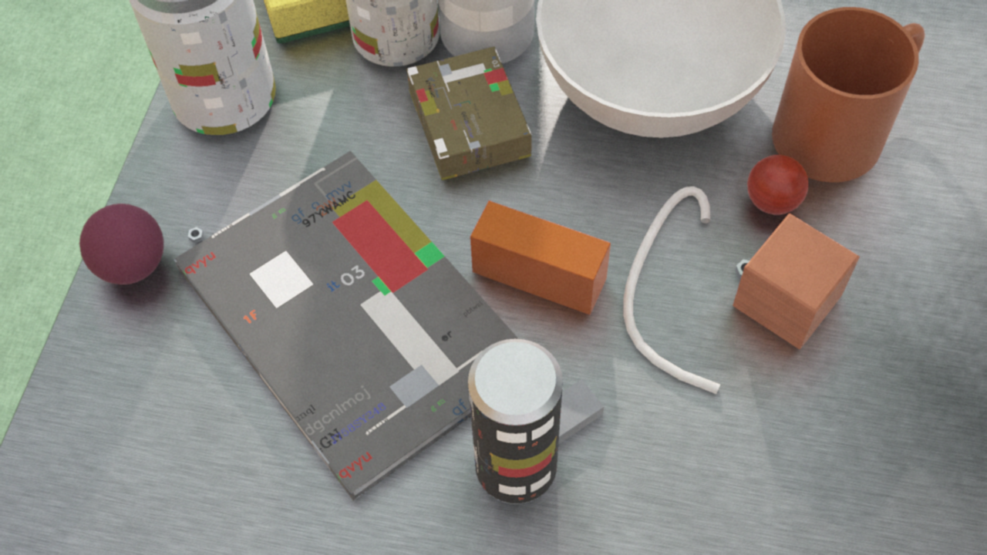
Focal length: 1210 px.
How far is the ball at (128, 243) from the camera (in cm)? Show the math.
True size ≈ 5.5 cm
Edge pixels: (79, 243), (163, 243)
Size in pixels = 163 - 79 = 84 px
Depth = focal length × true size / size in pixels = 1210 × 5.5 / 84 = 79.2 cm
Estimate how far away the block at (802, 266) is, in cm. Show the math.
True size ≈ 7.4 cm
Edge pixels: (764, 325), (823, 234)
Size in pixels = √((823 - 764)² + (325 - 234)²) = 108 px
Depth = focal length × true size / size in pixels = 1210 × 7.4 / 108 = 82.9 cm
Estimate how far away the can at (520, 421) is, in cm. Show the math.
True size ≈ 5.0 cm
Edge pixels: (471, 421), (560, 421)
Size in pixels = 560 - 471 = 89 px
Depth = focal length × true size / size in pixels = 1210 × 5.0 / 89 = 68.0 cm
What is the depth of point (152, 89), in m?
1.98
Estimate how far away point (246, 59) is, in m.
0.88
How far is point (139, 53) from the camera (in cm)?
201.8
